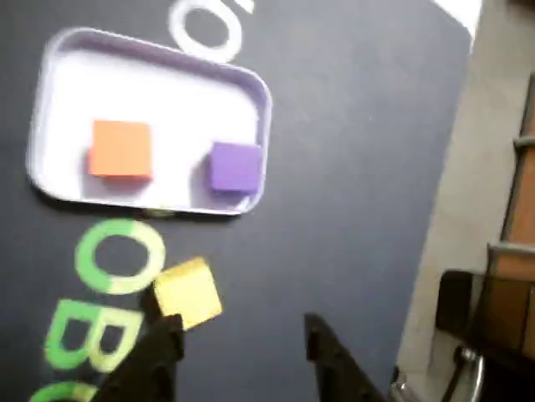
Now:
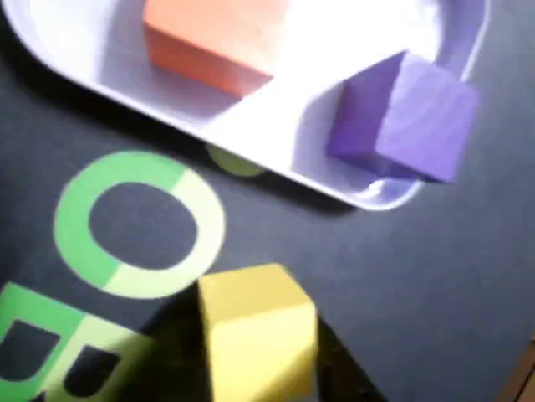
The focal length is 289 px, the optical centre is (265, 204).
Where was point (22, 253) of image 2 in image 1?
[64, 283]
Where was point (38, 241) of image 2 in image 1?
[70, 276]
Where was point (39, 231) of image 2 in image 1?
[70, 270]
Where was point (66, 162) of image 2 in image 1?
[75, 234]
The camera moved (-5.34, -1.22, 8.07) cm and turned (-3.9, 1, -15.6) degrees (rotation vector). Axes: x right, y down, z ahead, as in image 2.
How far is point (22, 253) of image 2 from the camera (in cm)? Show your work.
Same point in image 1: (64, 283)
Lens distortion: small
Corrected for the turn = (64, 283) rotated by (3.9, -1, 15.6) degrees = (47, 206)
Parallax in y = 206 - 253 = -47 px
Pixels from centre = 206 - 204 = 2 px
Depth = (focal length * move down - pixels from centre * move ahead) / parallax = (289 * (-1.22) - 2 * 8.07) / (-47) = (-352.58 - 16.14) / (-47) = -368.72 / (-47) = 7.8 cm
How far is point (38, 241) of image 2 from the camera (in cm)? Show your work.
Same point in image 1: (70, 276)
Lens distortion: small
Corrected for the turn = (70, 276) rotated by (3.9, -1, 15.6) degrees = (55, 201)
Parallax in y = 201 - 241 = -40 px
Pixels from centre = 201 - 204 = -3 px
Depth = (focal length * move down - pixels from centre * move ahead) / parallax = (289 * (-1.22) - (-3) * 8.07) / (-40) = (-352.58 - (-24.21)) / (-40) = -328.37 / (-40) = 8.2 cm
